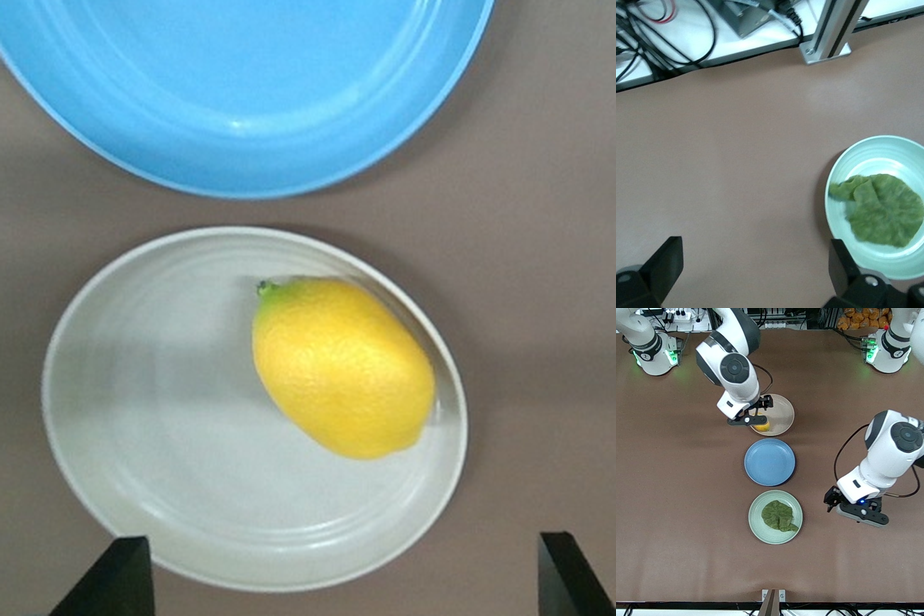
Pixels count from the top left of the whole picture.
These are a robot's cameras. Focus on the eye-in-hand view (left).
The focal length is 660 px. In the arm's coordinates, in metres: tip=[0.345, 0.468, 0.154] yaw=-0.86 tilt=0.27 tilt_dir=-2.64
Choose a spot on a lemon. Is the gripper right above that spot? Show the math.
Lemon: at (344, 367)
Going straight down, the gripper lands at: (375, 358)
Offset right in the image ~ -0.012 m
Offset up in the image ~ -0.003 m
Image right, in the arm's axes = (cos(yaw), sin(yaw)) = (cos(-0.86), sin(-0.86)) = (0.652, -0.758)
Image up, in the arm's axes = (-sin(yaw), cos(yaw)) = (0.758, 0.652)
Move = offset right * image right + offset up * image up = -0.012 * (0.652, -0.758) + (-0.003) * (0.758, 0.652) = (-0.010, 0.007) m
Goal = tip + move = (0.345, 0.468) + (-0.010, 0.007) = (0.335, 0.475) m
Length of the move = sqrt((-0.010)**2 + 0.007**2) = 0.012 m
Lined up (within 0.02 m)? 0.012 < 0.02, so yes
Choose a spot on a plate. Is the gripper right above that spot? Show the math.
Plate: at (166, 440)
Going straight down, the gripper lands at: (375, 358)
Offset right in the image ~ -0.111 m
Offset up in the image ~ -0.071 m
Image right, in the arm's axes = (cos(yaw), sin(yaw)) = (cos(-0.86), sin(-0.86)) = (0.652, -0.758)
Image up, in the arm's axes = (-sin(yaw), cos(yaw)) = (0.758, 0.652)
Move = offset right * image right + offset up * image up = -0.111 * (0.652, -0.758) + (-0.071) * (0.758, 0.652) = (-0.126, 0.038) m
Goal = tip + move = (0.345, 0.468) + (-0.126, 0.038) = (0.219, 0.506) m
Length of the move = sqrt((-0.126)**2 + 0.038**2) = 0.132 m
Lined up (within 0.02 m)? 0.132 >= 0.02, so no
